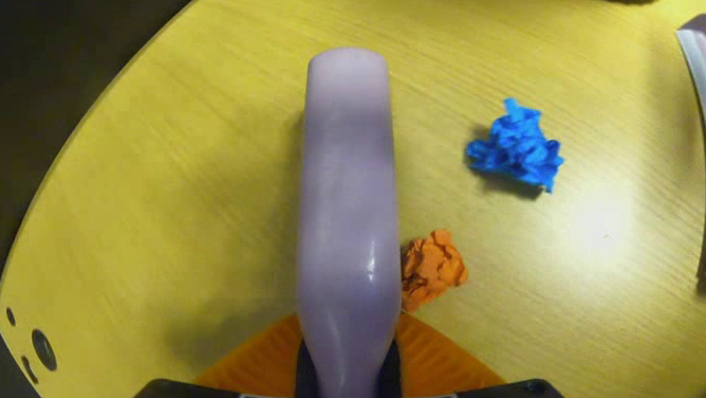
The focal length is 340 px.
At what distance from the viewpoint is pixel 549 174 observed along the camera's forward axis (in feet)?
0.438

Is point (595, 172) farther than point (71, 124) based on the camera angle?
No

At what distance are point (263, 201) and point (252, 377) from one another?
10.6cm

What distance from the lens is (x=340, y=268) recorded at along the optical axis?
0.108 metres

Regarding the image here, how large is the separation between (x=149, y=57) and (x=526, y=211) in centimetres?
30.7

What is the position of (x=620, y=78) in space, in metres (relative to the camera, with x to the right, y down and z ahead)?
(0.162, -0.074, 0.143)

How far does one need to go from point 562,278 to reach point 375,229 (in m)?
0.098

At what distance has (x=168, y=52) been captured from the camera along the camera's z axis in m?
0.225

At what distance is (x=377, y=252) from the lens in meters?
0.111

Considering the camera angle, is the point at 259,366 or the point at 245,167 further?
the point at 245,167

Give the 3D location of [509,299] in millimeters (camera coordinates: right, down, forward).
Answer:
(71, 54, 137)

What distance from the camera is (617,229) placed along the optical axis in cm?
13.0

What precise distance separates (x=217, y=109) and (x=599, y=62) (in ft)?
0.798

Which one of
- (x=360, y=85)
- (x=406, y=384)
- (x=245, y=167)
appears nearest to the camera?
(x=406, y=384)

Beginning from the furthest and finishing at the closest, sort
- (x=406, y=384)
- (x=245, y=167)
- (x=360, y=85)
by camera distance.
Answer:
1. (x=245, y=167)
2. (x=360, y=85)
3. (x=406, y=384)

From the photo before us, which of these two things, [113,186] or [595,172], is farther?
[113,186]

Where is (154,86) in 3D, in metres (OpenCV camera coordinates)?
(-0.156, -0.095, 0.217)

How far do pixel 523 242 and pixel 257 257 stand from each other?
0.130m

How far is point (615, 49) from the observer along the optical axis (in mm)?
146

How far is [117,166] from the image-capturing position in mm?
205

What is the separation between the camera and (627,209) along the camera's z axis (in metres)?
0.131

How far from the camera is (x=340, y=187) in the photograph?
11.7cm

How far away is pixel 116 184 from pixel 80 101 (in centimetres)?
11.5
